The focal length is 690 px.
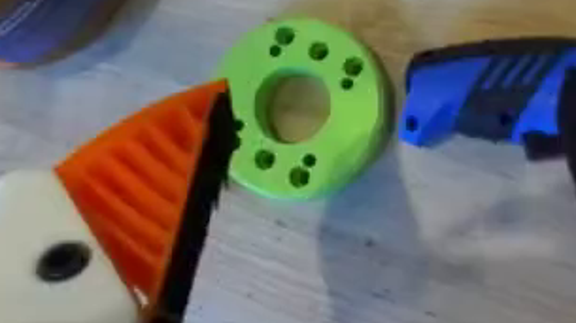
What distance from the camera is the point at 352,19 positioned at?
372 mm

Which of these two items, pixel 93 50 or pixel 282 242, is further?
pixel 93 50

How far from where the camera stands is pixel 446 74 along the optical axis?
309 mm

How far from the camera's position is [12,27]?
0.343 metres

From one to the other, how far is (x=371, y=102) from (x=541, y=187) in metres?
0.092

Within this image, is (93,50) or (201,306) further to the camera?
(93,50)

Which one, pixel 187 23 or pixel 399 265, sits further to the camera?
pixel 187 23

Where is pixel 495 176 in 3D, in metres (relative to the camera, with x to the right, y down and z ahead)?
(0.102, 0.008, 0.332)

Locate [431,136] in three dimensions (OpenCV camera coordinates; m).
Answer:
(0.070, -0.012, 0.330)

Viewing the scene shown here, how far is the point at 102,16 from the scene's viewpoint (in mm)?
394

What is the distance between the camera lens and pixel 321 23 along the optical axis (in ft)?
1.152

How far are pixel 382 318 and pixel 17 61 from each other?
0.757ft

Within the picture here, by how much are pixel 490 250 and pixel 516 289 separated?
0.022m

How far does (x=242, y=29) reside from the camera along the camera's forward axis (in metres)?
0.391

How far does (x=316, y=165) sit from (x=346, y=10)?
0.094m

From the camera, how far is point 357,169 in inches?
13.36

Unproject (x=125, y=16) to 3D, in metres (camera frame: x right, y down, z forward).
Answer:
(-0.095, -0.087, 0.417)

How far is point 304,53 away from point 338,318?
0.432 feet

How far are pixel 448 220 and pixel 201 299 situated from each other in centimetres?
13.2

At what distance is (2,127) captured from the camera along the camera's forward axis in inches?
16.79

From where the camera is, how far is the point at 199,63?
395 mm
